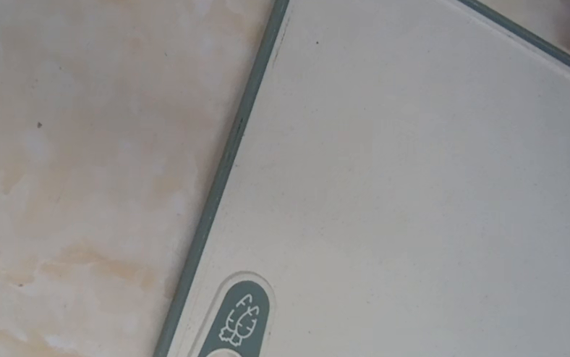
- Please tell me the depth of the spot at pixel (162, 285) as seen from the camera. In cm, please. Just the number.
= 23.9
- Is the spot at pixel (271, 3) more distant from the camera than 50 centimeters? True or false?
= False.
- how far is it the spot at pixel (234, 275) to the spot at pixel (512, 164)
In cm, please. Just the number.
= 18.8
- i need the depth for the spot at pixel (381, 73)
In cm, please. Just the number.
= 30.4
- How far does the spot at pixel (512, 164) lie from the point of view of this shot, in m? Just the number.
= 0.338
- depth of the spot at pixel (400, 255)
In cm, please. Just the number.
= 29.8
